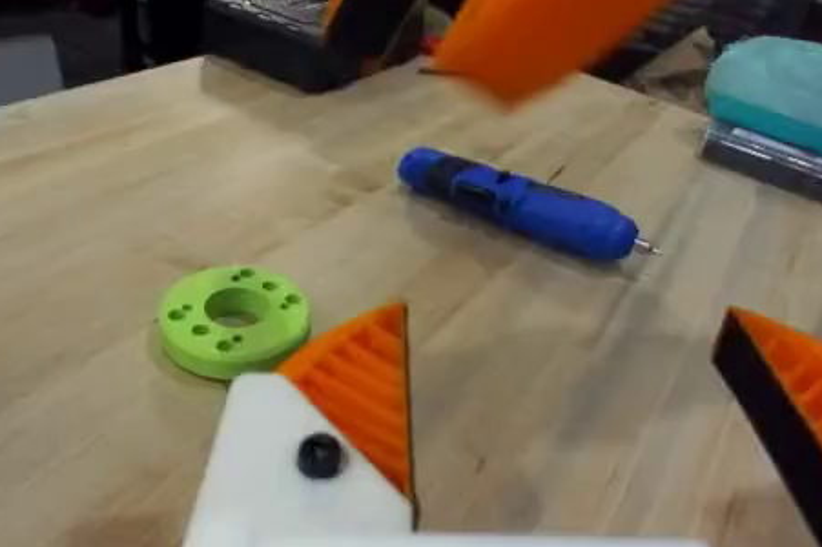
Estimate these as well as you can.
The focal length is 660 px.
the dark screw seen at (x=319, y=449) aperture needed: 1.0 centimetres.
